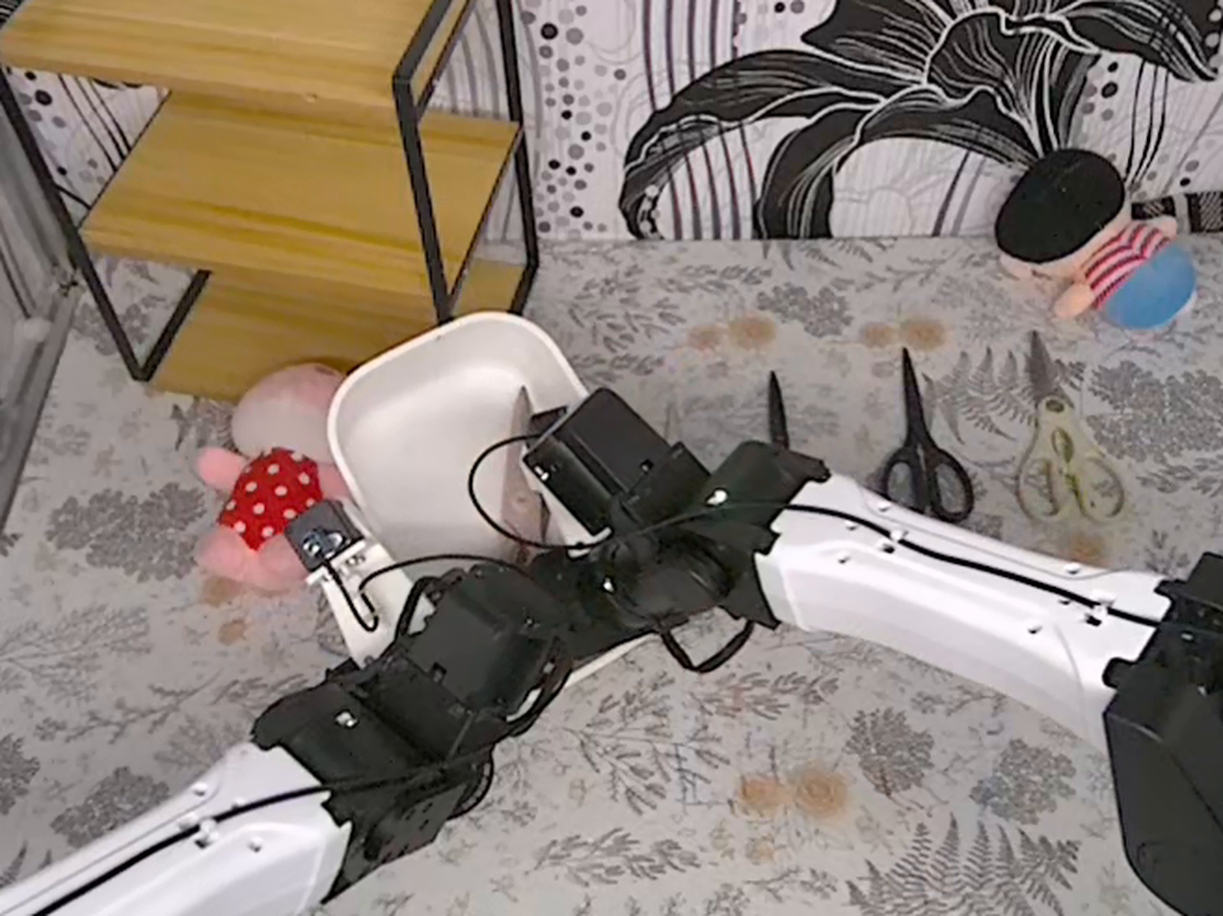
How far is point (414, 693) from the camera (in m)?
0.649
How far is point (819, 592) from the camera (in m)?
0.620
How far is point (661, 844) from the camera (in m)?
0.891
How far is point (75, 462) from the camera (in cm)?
109.5
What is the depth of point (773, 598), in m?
0.640
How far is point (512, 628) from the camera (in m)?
0.645
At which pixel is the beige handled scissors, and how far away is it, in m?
(1056, 473), 1.067 m
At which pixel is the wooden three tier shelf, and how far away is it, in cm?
(257, 140), 106.8 cm
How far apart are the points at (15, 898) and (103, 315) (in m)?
0.646
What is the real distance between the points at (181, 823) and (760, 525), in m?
0.279
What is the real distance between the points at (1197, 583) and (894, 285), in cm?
69.8
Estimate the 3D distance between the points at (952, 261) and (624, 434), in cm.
61.7
